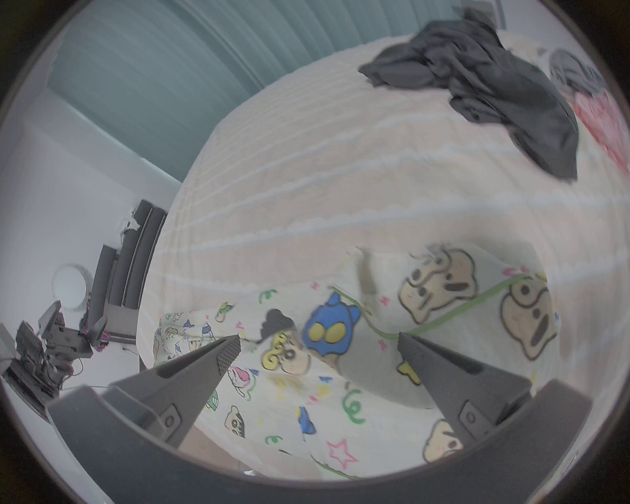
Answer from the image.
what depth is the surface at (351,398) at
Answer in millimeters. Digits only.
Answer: 87
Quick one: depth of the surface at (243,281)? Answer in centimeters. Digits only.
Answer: 22.3
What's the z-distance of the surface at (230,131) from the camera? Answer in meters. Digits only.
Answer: 0.612
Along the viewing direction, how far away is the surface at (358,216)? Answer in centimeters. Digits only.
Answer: 17.4
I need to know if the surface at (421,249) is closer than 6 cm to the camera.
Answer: no
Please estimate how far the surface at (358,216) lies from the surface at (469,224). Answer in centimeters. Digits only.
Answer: 10.8
